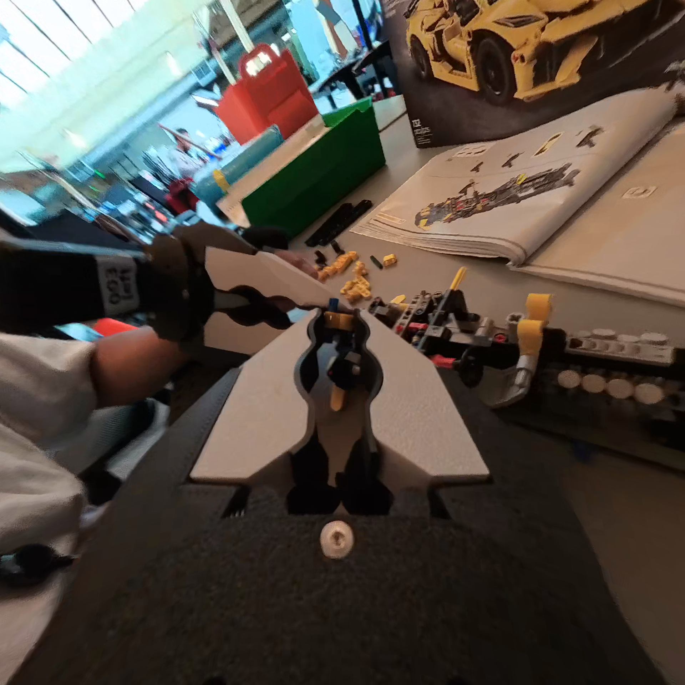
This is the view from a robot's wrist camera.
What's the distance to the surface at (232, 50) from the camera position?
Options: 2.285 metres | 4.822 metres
4.822 metres
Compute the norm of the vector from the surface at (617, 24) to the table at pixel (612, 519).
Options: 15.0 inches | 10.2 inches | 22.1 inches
15.0 inches
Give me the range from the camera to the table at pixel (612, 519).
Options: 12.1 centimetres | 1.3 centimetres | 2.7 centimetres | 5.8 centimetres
12.1 centimetres
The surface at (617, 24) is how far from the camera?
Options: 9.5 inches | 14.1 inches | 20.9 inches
9.5 inches
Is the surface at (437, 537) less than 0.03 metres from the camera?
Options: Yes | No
No
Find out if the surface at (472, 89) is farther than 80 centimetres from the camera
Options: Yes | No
No
